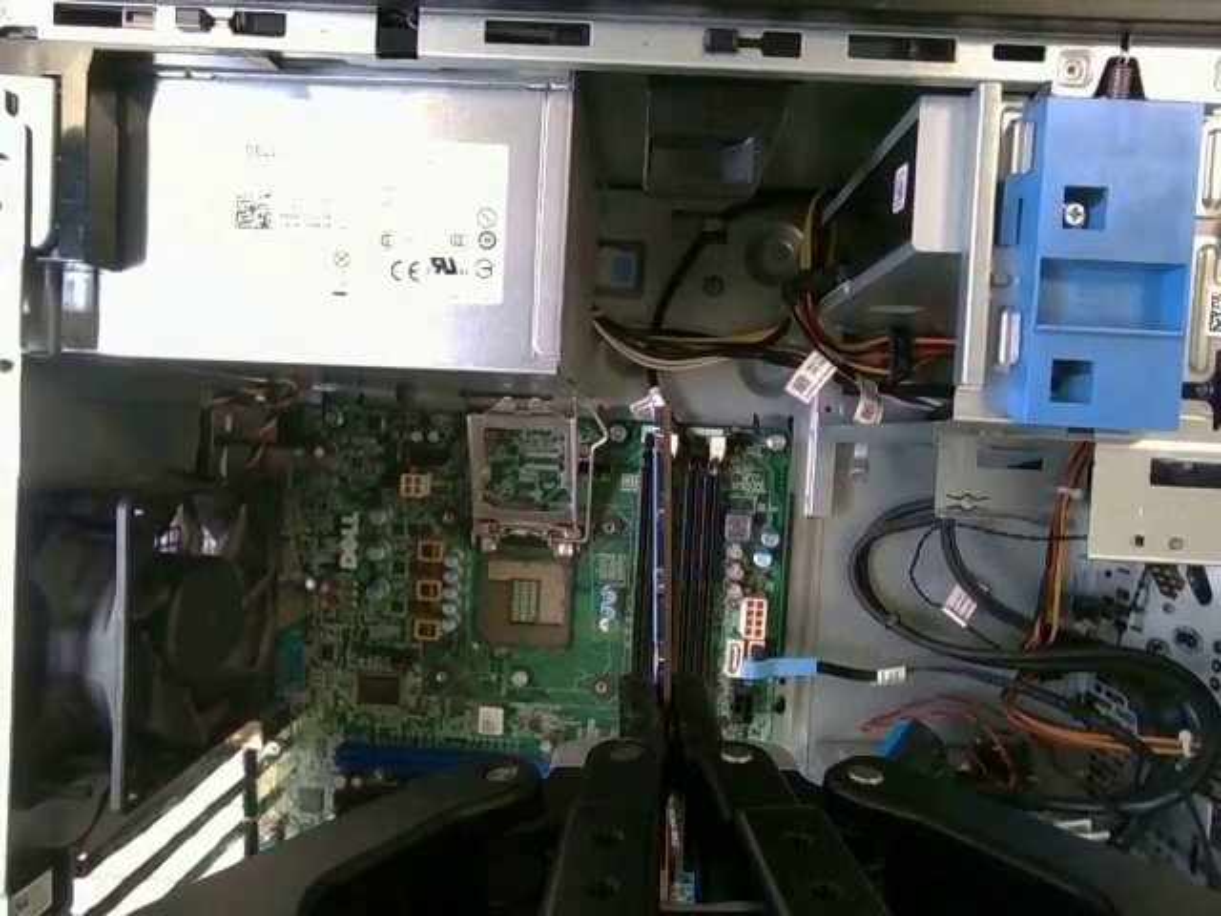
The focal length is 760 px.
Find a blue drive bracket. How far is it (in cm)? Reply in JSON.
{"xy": [1092, 271], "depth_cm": 19.0}
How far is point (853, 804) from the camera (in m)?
0.102
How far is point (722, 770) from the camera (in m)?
0.113
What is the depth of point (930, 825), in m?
0.094
